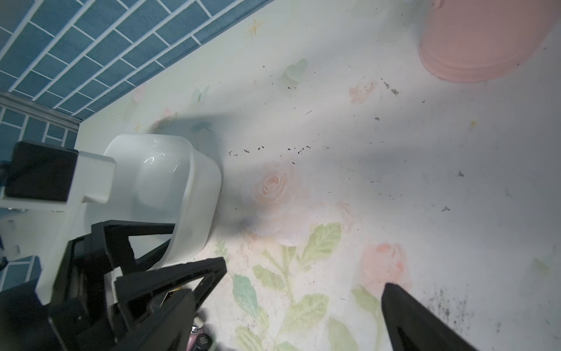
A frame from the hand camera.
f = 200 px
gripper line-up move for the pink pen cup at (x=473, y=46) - 162 millimetres to the right; 110 millimetres up
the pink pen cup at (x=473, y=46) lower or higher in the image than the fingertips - higher
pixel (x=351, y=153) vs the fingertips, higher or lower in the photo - higher
